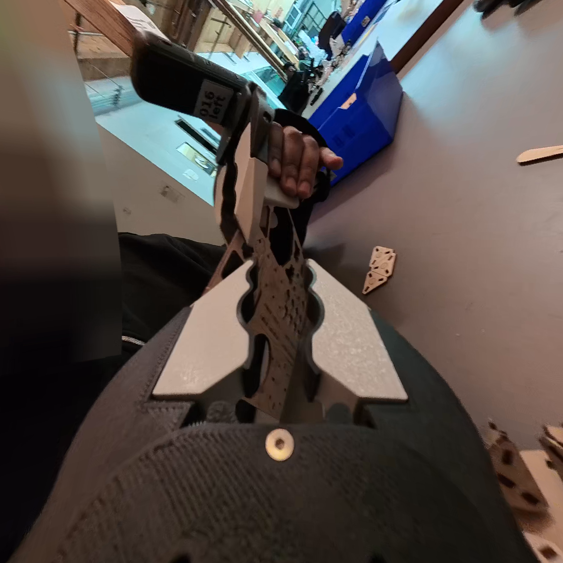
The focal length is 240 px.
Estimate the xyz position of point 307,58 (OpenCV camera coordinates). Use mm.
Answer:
(489, -4204, 4447)

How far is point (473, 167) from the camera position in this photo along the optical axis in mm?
231

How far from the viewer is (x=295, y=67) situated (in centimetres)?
457.0

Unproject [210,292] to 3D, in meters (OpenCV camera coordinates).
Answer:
(-0.031, 0.005, 0.102)

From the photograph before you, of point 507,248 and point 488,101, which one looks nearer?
point 507,248

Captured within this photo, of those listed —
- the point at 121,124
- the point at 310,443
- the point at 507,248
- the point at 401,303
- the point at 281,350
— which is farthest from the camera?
the point at 121,124

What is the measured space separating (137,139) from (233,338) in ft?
16.41

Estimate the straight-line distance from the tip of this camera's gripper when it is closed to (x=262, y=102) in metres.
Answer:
0.13

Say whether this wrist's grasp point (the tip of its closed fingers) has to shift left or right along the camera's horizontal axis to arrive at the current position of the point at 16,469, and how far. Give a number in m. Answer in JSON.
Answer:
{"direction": "left", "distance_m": 0.211}

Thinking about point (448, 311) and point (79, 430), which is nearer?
point (79, 430)

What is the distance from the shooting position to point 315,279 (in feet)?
0.37

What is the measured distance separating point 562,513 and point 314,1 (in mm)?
7002

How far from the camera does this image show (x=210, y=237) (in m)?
4.31

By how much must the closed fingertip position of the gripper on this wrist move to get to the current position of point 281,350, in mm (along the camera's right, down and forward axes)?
(0, 84, 84)

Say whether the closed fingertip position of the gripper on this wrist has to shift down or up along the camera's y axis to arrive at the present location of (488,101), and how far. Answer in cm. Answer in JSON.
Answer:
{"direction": "up", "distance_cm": 18.5}

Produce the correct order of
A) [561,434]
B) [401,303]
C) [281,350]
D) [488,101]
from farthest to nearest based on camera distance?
[488,101]
[281,350]
[401,303]
[561,434]

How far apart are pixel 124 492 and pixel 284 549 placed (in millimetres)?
30

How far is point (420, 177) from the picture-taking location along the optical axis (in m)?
0.29

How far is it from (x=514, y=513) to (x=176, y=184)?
181.39 inches

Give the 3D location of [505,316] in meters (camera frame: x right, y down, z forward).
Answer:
(0.140, 0.022, 0.147)

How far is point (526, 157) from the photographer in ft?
0.62

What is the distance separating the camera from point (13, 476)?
0.609 ft

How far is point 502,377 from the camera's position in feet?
0.44

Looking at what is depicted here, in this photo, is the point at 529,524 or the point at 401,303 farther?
the point at 401,303

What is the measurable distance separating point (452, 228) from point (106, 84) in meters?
5.53

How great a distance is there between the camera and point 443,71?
0.38 m

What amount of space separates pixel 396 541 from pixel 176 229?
179.38 inches
